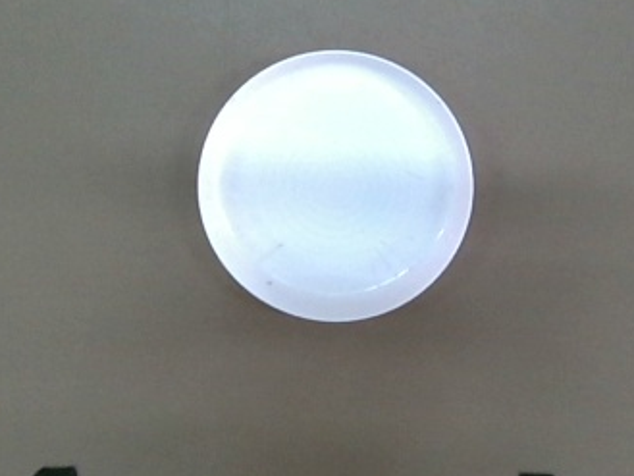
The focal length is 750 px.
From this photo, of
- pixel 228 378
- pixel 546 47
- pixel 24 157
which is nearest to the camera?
pixel 546 47

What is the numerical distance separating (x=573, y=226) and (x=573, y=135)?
64 millimetres

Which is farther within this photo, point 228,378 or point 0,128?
point 228,378

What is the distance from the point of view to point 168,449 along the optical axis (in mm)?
569

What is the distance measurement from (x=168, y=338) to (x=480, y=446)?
0.805 ft

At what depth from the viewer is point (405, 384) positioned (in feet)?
1.801

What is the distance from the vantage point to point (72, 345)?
551mm

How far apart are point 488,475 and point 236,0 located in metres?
0.390

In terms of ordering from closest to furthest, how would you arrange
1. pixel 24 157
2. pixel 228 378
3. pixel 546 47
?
pixel 546 47 < pixel 24 157 < pixel 228 378

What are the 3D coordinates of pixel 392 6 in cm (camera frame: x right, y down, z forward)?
(5.0, -15.2, 48.4)

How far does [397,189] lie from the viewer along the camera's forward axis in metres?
0.509

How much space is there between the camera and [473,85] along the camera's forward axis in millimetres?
494

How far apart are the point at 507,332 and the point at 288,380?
16.4 cm

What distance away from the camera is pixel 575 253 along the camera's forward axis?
52.0cm

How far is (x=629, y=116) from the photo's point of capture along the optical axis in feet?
1.625

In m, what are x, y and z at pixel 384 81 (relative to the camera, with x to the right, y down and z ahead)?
(0.045, -0.103, 0.487)

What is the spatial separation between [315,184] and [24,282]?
0.220 m

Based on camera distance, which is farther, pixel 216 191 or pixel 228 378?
pixel 228 378

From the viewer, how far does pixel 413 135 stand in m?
0.498

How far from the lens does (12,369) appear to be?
55.7 cm

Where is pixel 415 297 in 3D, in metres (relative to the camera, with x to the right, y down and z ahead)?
(0.071, 0.042, 0.533)

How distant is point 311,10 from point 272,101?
64 millimetres

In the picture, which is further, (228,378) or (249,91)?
(228,378)
